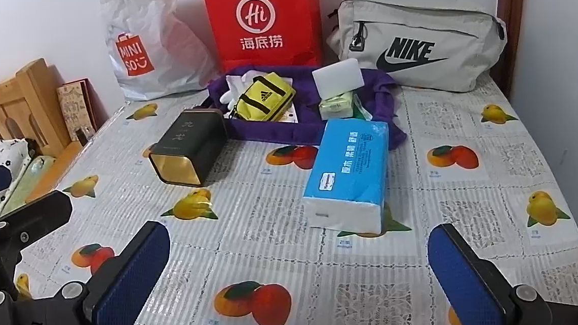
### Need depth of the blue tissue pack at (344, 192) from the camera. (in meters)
0.335

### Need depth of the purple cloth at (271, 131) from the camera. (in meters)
0.504

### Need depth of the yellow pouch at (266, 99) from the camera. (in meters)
0.539

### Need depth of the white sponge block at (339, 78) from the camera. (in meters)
0.535

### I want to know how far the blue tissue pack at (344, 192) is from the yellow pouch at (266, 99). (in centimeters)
26.3

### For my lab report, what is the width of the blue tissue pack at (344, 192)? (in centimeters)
8.7

